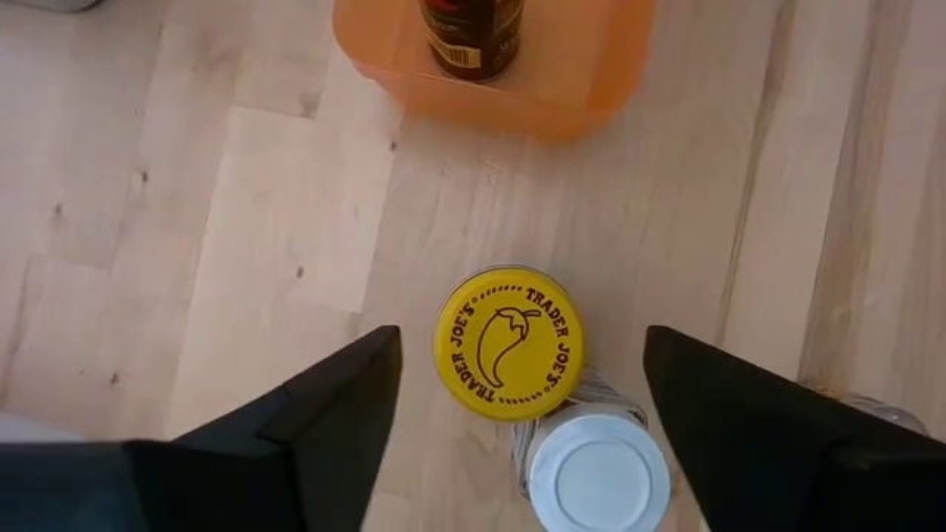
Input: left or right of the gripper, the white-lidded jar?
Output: right
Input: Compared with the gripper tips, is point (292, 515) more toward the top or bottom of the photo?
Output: Bottom.
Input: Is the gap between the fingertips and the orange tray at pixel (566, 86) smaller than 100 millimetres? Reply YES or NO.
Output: NO.
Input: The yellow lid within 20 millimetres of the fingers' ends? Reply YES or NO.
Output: NO.
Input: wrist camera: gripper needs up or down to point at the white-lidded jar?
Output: down
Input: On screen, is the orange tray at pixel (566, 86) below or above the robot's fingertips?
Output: Above.
